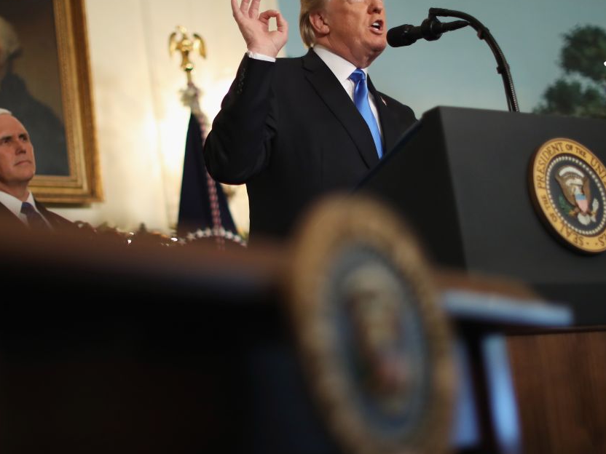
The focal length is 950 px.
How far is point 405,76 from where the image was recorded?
831 cm

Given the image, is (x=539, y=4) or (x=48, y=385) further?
(x=539, y=4)

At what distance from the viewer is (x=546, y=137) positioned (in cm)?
158

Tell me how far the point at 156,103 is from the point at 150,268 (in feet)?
15.7

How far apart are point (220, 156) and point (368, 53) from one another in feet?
2.11

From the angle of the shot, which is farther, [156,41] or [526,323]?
[156,41]

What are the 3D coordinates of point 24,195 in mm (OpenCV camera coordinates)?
(-1103, -125, 3758)

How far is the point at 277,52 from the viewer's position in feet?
6.21

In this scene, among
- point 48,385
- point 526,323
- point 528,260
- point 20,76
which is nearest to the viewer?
point 48,385

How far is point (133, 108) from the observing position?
17.4 ft

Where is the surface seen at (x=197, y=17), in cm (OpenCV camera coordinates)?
(-62, -124, 564)

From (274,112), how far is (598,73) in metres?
7.75

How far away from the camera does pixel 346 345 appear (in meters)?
0.74

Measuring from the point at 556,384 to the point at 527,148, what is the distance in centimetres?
40

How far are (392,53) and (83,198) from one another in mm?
4090

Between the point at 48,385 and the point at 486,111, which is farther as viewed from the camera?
the point at 486,111

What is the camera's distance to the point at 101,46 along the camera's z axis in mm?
5322

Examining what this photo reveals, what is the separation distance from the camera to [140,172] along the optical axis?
5.27 meters

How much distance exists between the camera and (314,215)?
29.7 inches

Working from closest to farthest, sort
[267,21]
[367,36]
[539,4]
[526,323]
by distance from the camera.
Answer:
[526,323] < [267,21] < [367,36] < [539,4]

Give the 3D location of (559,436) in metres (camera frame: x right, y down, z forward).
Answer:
(0.35, 0.29, 1.31)

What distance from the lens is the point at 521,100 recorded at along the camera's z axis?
29.3ft

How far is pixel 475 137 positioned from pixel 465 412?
62cm
